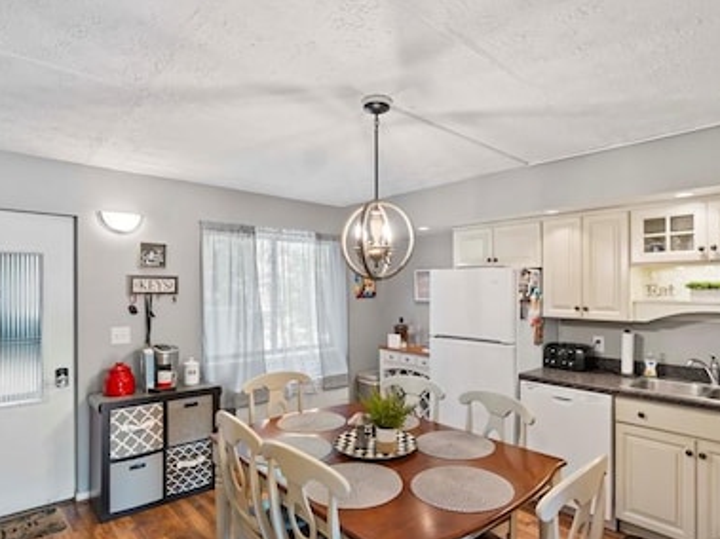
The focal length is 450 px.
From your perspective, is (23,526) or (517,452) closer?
(517,452)

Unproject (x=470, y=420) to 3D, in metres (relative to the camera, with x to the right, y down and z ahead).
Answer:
(0.65, 0.87, 2.55)

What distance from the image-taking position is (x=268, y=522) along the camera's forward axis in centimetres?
185

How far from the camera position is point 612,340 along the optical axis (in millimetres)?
3210

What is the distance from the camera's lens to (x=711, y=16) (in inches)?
60.4

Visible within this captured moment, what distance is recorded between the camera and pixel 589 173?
122 inches

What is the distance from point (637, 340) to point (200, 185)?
3.59 meters

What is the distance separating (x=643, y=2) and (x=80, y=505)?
4222 mm

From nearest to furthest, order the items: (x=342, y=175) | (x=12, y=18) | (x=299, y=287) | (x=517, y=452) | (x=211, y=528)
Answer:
1. (x=12, y=18)
2. (x=517, y=452)
3. (x=211, y=528)
4. (x=342, y=175)
5. (x=299, y=287)

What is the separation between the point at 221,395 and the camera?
147 inches

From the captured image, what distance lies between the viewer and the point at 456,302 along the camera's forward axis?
354 cm

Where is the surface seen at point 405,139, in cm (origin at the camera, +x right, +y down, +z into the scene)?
(30, -81, 285)

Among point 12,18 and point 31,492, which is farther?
point 31,492

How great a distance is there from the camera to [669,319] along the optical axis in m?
2.94

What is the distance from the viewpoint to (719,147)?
2.56 m

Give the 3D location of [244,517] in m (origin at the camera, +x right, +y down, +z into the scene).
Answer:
(-0.50, 1.09, 1.97)

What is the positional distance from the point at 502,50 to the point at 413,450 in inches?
70.2

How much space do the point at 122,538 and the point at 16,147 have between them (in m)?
2.55

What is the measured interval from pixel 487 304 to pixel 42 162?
3.29m

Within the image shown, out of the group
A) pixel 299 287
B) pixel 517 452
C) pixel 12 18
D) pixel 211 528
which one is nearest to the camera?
pixel 12 18

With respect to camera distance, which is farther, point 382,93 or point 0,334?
point 0,334

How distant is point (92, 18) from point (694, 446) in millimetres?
3395

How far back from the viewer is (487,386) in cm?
328
